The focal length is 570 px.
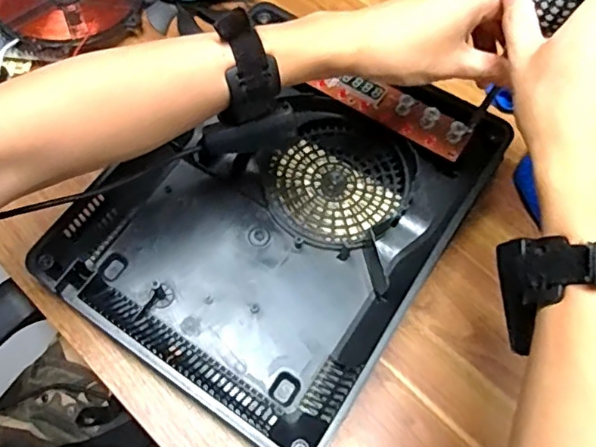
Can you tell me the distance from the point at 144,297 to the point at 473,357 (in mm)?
278

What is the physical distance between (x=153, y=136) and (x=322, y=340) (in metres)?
0.22

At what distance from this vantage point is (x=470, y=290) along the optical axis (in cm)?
51.5

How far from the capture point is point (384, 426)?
46.3 cm

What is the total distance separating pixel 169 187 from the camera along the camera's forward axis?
1.680ft

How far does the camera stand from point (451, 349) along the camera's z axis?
0.49 meters

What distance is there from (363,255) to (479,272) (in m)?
0.11

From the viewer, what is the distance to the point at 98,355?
47.1cm

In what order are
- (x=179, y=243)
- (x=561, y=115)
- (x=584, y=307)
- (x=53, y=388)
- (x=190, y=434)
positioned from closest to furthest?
(x=584, y=307) < (x=561, y=115) < (x=190, y=434) < (x=179, y=243) < (x=53, y=388)

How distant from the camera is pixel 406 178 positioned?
517mm

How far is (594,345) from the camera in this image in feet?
0.92

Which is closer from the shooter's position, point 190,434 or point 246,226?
point 190,434

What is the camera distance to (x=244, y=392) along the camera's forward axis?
0.45 meters

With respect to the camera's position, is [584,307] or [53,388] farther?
[53,388]

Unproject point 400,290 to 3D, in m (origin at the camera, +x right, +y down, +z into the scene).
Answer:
(0.080, 0.053, 0.462)

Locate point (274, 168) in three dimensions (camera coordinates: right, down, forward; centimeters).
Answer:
(-2.3, -5.1, 53.0)

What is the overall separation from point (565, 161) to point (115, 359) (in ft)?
1.19

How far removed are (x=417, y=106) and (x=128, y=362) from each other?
0.34 m

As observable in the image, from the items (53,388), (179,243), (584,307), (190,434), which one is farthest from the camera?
(53,388)

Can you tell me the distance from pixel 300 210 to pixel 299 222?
0.01 metres

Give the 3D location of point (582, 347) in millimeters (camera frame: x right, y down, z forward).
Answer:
(133, 58, 284)

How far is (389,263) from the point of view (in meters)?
0.50

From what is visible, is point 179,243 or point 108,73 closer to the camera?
point 108,73
